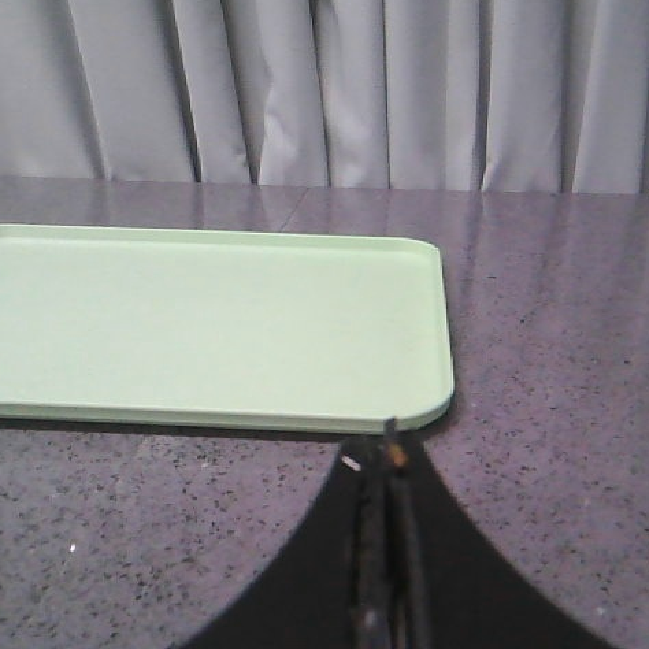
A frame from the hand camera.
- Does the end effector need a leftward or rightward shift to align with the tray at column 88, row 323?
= left
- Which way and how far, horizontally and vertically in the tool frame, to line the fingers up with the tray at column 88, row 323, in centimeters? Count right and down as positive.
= [-16.9, 7.9]
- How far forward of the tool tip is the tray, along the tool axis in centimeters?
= 27.0
